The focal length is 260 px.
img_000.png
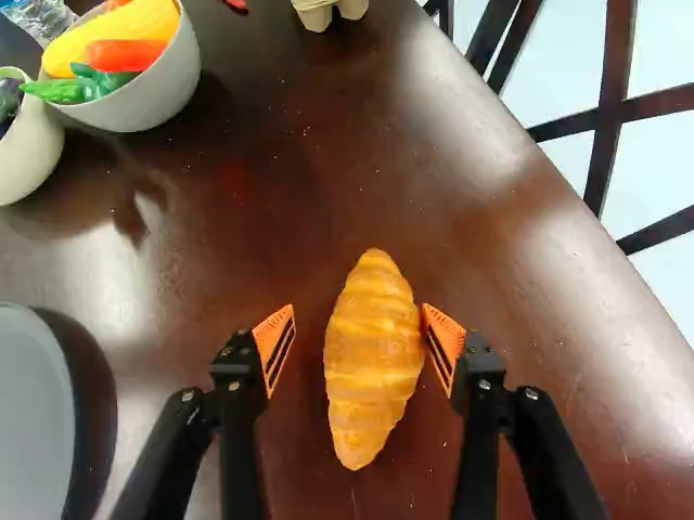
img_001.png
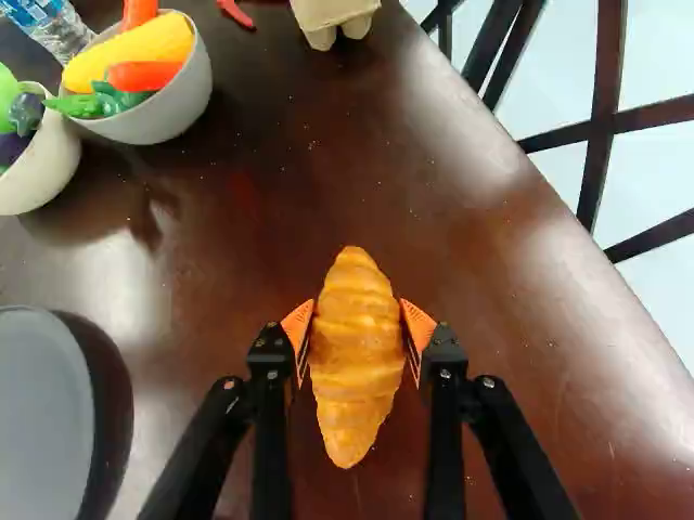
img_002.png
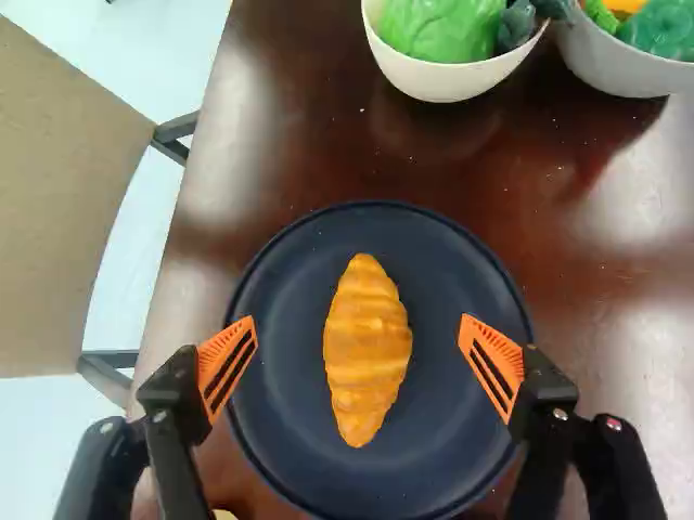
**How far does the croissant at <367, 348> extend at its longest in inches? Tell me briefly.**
The maximum extent of the croissant at <367, 348> is roughly 5.5 inches.

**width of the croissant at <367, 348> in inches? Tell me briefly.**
The estimated width of the croissant at <367, 348> is 2.6 inches.

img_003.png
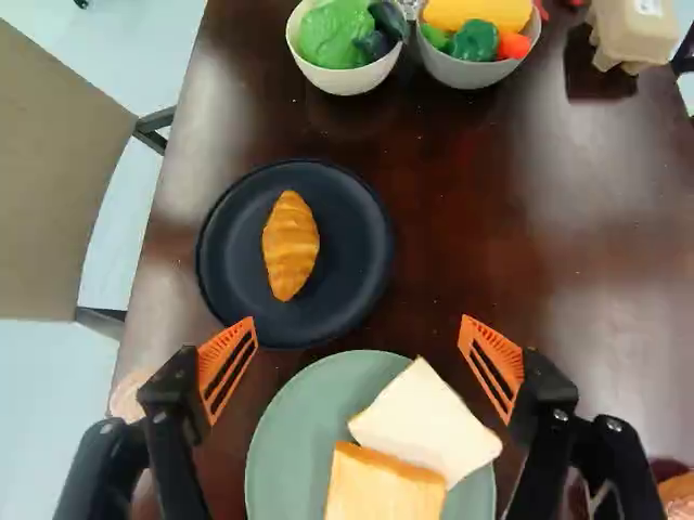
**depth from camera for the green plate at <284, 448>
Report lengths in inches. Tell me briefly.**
The depth of the green plate at <284, 448> is 11.2 inches.

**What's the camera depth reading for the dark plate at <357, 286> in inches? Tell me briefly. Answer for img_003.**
The estimated depth of the dark plate at <357, 286> from the camera is 12.9 inches.

